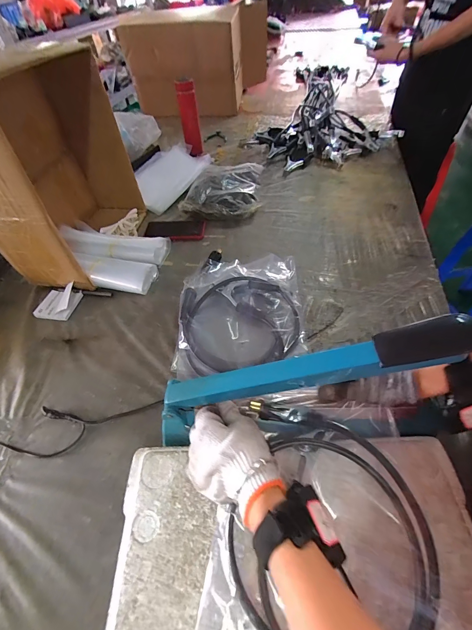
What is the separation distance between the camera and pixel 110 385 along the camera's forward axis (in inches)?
20.98

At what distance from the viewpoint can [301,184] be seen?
0.95m

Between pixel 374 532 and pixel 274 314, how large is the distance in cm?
36.5

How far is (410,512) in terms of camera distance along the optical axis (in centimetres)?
31.0

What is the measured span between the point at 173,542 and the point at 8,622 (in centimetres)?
22.2

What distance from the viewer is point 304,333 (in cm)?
57.0

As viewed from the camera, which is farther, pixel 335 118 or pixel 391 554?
pixel 335 118

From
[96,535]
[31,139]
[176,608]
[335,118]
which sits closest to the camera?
[176,608]

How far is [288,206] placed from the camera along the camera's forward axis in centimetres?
87.4

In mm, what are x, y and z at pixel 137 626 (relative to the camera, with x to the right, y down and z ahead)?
(-98, 309, 291)

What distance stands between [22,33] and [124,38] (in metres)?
1.16

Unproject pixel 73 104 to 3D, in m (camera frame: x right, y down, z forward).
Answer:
(-0.375, -0.487, 0.678)

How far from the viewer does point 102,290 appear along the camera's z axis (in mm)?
680

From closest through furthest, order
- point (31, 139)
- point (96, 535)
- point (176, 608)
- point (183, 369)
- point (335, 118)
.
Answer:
point (176, 608), point (96, 535), point (183, 369), point (31, 139), point (335, 118)

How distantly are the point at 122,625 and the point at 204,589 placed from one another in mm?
85

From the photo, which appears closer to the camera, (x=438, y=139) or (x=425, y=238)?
(x=425, y=238)

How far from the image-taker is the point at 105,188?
0.85 m

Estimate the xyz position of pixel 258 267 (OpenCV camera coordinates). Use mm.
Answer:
(51, -108, 665)

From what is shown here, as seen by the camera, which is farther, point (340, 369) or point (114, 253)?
point (114, 253)

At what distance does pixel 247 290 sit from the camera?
62.6cm

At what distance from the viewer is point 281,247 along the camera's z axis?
751 millimetres

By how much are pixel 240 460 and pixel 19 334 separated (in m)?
0.58

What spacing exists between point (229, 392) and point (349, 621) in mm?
213
